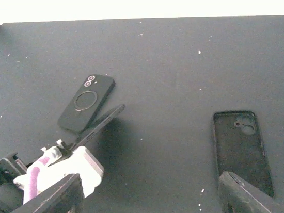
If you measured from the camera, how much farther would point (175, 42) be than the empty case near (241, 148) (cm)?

19.0 centimeters

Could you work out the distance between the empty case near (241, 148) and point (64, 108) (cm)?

37.5 centimeters

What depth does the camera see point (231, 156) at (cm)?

31.7 centimeters

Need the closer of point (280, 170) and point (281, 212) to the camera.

point (281, 212)

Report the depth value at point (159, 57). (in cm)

49.1 centimeters

